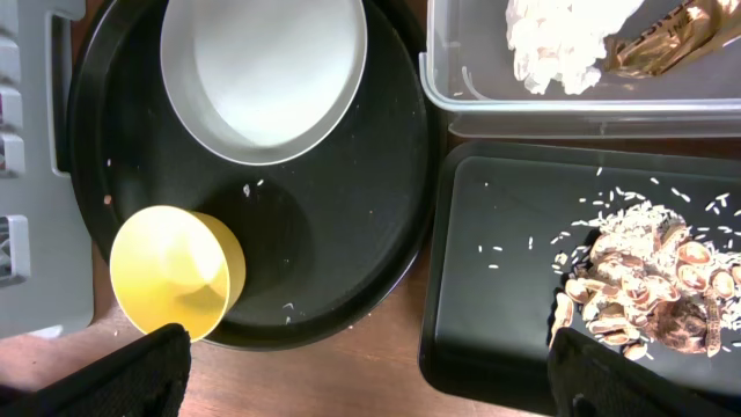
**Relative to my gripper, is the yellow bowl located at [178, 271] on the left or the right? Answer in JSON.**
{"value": "left"}

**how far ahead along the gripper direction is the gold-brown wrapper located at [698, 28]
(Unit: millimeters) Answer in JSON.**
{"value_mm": 194}

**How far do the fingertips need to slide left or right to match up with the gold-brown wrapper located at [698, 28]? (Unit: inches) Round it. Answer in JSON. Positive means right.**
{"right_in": 8}

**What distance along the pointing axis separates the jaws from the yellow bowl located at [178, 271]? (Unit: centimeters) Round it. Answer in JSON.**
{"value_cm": 23}

